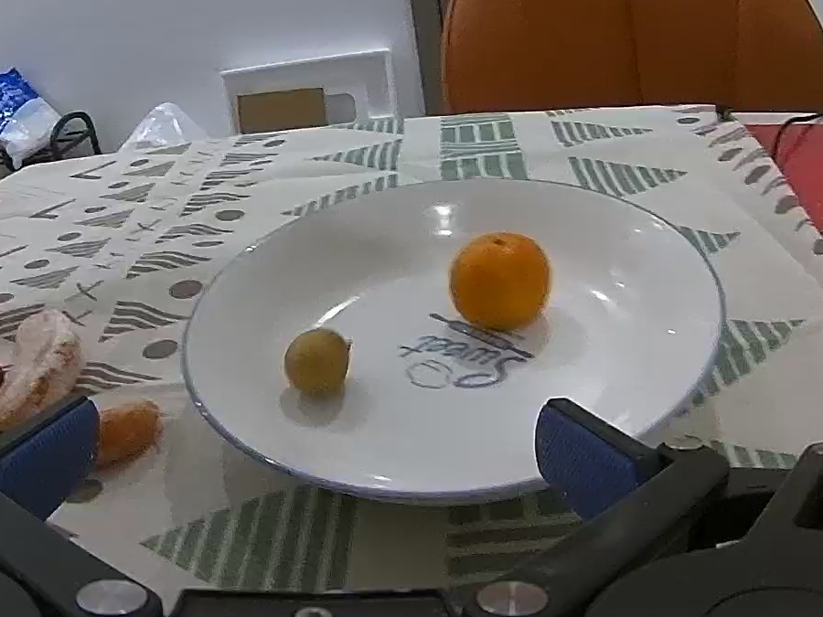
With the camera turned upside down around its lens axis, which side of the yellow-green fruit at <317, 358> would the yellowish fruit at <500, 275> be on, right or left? left
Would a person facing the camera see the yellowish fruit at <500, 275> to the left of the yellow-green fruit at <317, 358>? yes
